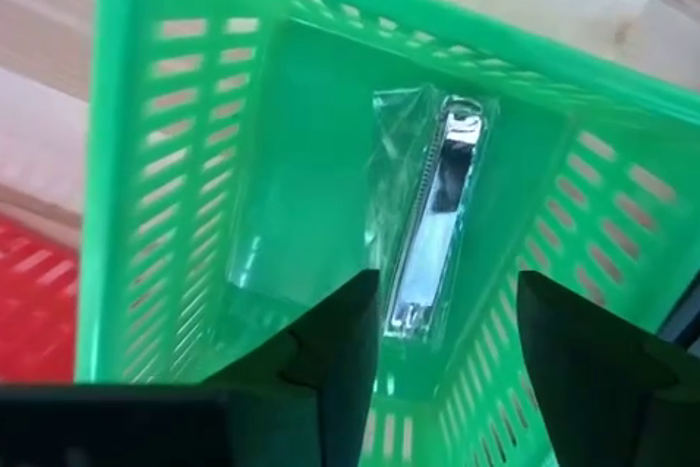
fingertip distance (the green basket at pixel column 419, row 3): 6.3 cm
